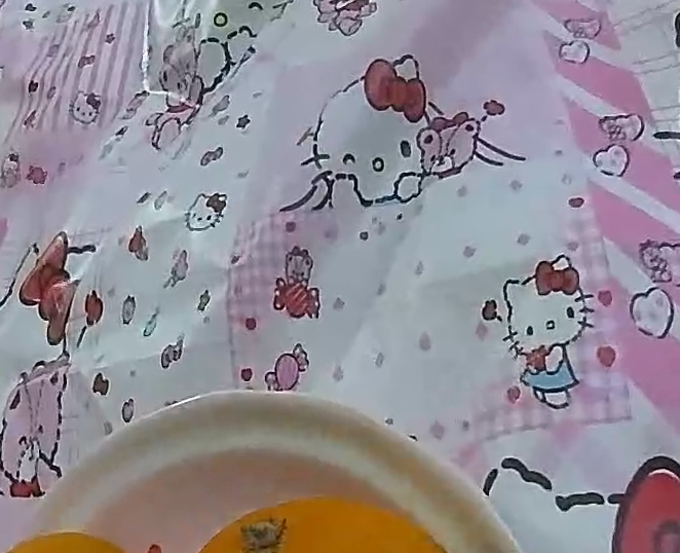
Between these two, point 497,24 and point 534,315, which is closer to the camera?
point 534,315

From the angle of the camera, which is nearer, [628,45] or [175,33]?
[628,45]

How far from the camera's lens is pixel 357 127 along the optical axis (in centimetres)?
20.4

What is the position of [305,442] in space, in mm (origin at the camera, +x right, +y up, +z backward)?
(-9, -41, -155)

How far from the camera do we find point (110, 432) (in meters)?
0.199

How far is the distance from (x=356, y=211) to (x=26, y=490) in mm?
158

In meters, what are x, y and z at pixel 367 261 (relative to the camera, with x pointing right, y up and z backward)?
(0.008, 0.005, -0.191)

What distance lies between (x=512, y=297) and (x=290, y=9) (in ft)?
0.639

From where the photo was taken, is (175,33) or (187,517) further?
(175,33)

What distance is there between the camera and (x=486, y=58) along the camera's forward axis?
0.702ft

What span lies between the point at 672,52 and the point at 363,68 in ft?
0.351

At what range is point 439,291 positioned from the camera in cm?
17.4

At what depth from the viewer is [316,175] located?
0.201 meters

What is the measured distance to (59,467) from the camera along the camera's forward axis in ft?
0.677

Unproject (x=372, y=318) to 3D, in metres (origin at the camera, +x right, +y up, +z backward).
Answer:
(0.009, -0.012, -0.181)

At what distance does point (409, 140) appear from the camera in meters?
0.207

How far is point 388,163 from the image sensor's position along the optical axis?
20.5cm

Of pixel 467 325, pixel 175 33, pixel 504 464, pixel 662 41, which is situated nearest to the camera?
pixel 504 464

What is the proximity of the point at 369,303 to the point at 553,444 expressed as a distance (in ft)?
0.228

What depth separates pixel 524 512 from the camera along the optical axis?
12.9cm

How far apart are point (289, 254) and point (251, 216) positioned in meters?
0.021

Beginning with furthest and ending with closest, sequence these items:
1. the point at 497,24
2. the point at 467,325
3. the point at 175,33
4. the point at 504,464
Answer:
the point at 175,33 > the point at 497,24 > the point at 467,325 > the point at 504,464

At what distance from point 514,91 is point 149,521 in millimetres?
180
